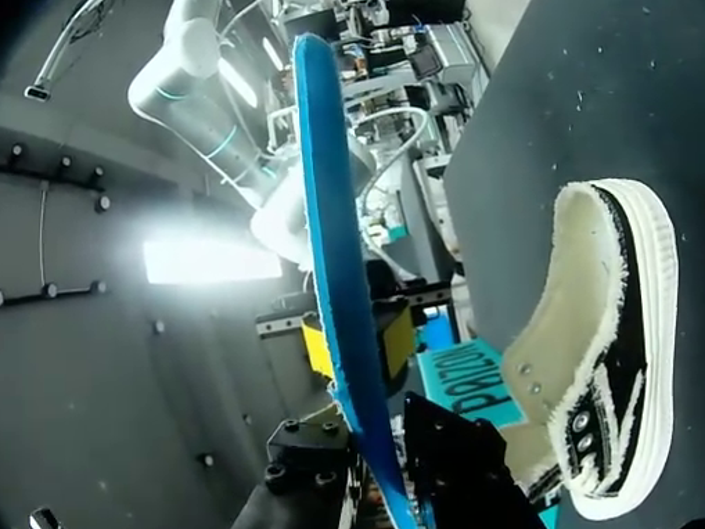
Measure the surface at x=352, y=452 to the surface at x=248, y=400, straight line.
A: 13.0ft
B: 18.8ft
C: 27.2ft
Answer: A
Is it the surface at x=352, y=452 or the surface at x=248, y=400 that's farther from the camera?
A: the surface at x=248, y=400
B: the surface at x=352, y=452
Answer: A
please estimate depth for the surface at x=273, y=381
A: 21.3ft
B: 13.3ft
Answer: B
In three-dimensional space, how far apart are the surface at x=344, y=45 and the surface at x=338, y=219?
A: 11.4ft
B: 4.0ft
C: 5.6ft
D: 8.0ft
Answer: D
